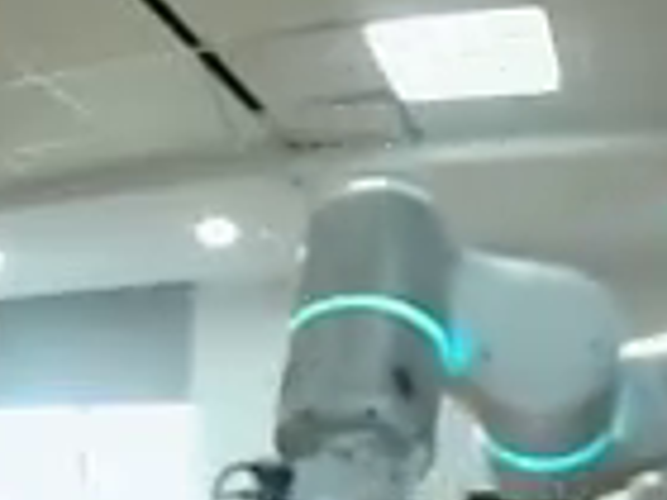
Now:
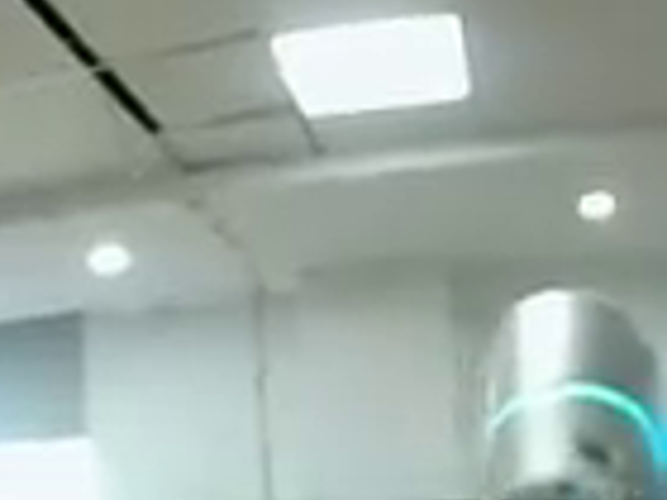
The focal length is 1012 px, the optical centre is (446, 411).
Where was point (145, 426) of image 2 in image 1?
[249, 395]
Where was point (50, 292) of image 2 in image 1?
[160, 261]
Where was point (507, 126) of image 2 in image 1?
[598, 119]
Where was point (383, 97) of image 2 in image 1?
[476, 87]
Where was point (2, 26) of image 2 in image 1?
[106, 7]
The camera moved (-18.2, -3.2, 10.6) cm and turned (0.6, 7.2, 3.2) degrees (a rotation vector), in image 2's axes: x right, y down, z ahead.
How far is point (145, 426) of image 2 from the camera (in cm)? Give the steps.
Same point in image 1: (249, 395)
Lens distortion: too large to triangulate
Depth by eye ≈ 496.2 cm
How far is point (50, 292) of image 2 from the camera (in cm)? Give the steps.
Same point in image 1: (160, 261)
Lens distortion: too large to triangulate
Depth by eye ≈ 486.1 cm
